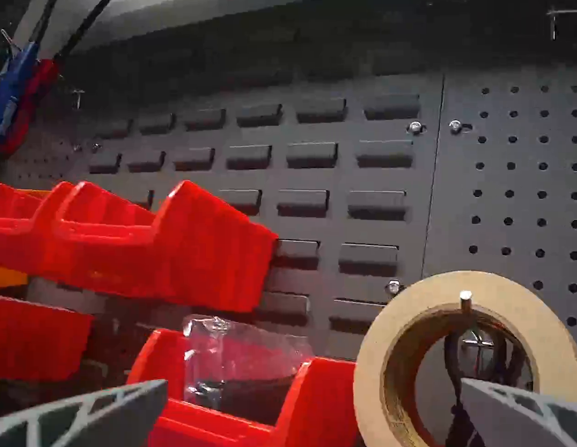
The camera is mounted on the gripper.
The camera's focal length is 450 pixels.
Distance of the point at [86, 37] from the lens? Tell me briefly. Close to 94.5 cm.
How far off is the point at [338, 353] from the point at [160, 359]? Tell me briefly. Looks like 16.1 cm.
What depth would a depth sensor at the camera report for the point at [338, 353]? Tell me briefly. It's about 36.4 cm away.
Quick sanity check: the point at [90, 371] more than 30 cm out from the camera? Yes
Distance of the point at [226, 127] from camera < 20 cm? No
what depth is the point at [160, 359] at
Tell me briefly. Depth: 25.6 cm.
Which is further off, the point at [339, 380] or the point at [516, 0]? Tell me briefly. The point at [516, 0] lies farther out.
